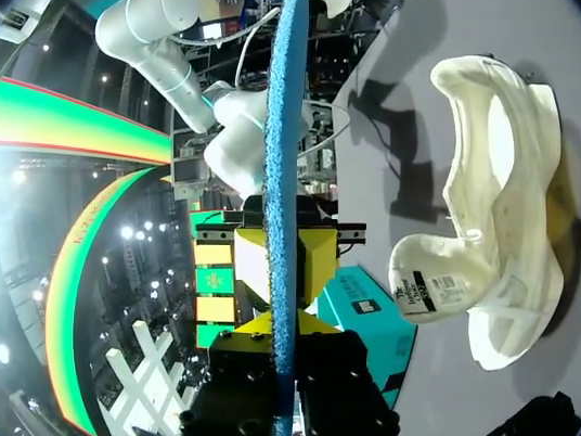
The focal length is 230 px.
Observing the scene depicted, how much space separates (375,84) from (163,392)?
699.0 centimetres

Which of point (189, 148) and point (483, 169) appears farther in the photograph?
point (189, 148)

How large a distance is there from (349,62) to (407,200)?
242.9 cm

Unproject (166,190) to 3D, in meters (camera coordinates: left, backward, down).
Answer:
(3.913, -6.467, -0.899)

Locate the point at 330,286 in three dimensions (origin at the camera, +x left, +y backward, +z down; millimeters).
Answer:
(-101, -566, 177)

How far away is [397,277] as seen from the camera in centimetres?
14.0

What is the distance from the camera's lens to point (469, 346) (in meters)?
0.201

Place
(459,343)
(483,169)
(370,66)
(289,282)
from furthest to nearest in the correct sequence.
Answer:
(370,66)
(459,343)
(483,169)
(289,282)

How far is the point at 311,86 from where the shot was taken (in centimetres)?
214.5

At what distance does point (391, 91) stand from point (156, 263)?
720.5cm

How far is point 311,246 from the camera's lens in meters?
0.104

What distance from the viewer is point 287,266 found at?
0.063 metres

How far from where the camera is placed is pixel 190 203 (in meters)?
6.773

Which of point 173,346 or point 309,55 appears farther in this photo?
point 173,346

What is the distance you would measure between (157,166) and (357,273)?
19.688ft

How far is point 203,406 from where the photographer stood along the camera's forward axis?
4.8 centimetres

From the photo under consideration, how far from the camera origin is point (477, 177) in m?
0.151

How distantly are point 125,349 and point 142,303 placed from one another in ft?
4.979

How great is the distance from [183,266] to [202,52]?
643.3cm

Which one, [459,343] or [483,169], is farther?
[459,343]

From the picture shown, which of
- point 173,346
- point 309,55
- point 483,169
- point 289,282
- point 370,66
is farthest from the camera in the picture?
point 173,346

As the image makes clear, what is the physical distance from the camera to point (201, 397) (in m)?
0.051

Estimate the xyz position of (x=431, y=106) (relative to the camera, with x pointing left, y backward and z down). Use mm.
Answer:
(-216, -275, -175)
